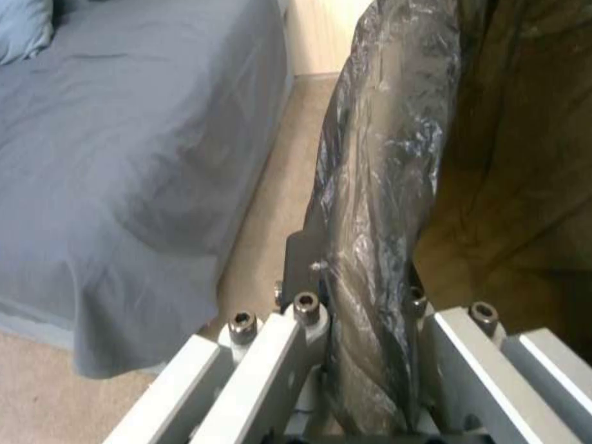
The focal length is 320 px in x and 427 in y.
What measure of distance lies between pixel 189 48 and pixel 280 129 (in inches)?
14.29

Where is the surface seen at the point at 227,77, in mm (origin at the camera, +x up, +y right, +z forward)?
(188, -118, 562)

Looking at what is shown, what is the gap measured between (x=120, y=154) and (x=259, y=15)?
398 mm

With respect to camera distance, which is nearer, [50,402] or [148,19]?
[50,402]

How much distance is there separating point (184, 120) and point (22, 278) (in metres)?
0.24

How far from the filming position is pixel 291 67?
3.150 ft

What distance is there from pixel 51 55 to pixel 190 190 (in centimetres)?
53.6

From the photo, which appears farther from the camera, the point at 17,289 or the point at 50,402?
the point at 50,402

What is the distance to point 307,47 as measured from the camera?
37.57 inches

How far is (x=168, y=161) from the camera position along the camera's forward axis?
436 mm

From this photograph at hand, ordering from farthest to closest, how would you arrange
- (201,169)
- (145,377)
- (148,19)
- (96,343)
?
(148,19) → (145,377) → (201,169) → (96,343)

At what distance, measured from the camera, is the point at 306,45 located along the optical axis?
0.95m

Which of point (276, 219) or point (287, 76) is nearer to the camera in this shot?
point (276, 219)

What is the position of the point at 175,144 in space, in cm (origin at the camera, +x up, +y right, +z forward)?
(8.0, -16.8, 44.9)

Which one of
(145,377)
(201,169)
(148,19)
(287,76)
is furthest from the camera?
(287,76)

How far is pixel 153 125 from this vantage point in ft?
1.48

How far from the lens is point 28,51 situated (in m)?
0.77

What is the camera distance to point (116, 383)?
58.3 cm

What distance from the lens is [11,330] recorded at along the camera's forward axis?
2.097 feet

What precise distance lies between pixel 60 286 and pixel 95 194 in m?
0.09

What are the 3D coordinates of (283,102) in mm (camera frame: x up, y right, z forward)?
(233, -32, 840)

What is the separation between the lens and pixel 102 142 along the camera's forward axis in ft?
1.48

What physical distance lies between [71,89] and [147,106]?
21.9cm
